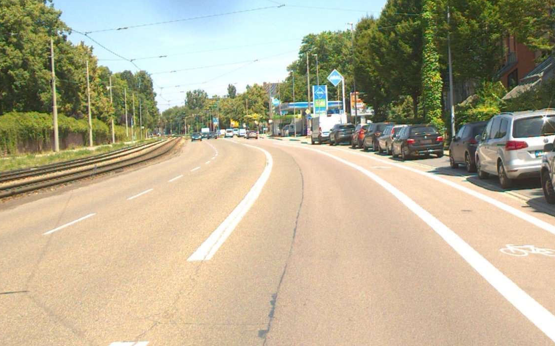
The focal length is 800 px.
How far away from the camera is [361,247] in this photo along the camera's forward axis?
10295mm

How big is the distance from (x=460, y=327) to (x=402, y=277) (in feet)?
6.95

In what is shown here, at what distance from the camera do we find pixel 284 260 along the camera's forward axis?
374 inches

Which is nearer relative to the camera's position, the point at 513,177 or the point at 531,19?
the point at 513,177

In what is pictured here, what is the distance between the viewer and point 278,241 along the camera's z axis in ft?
35.6

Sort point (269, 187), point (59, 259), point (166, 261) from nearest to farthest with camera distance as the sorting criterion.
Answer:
point (166, 261) < point (59, 259) < point (269, 187)

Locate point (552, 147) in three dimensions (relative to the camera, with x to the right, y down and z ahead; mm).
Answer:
(5085, -434, 14520)

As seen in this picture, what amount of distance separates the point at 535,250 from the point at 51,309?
5.88m

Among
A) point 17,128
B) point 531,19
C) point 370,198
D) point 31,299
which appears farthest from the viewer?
point 17,128

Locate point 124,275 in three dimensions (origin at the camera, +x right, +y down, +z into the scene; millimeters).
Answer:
(-1676, 1073, 9053)

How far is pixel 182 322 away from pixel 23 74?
63295 millimetres

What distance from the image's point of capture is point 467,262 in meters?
9.14

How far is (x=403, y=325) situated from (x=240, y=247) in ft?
14.1

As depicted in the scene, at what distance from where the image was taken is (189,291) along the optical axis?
26.1 ft

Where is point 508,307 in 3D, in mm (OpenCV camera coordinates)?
(2019, 1126, 6945)

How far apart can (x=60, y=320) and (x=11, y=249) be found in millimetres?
5667

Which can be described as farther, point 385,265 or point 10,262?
point 10,262

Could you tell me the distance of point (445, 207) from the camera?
15.0 m

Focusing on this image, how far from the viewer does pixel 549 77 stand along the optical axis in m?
31.8

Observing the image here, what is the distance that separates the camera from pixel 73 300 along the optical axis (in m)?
7.89

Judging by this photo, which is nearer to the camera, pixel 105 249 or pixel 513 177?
pixel 105 249

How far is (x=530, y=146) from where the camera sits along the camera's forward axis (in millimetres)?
17926

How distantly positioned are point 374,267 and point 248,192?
1043 centimetres
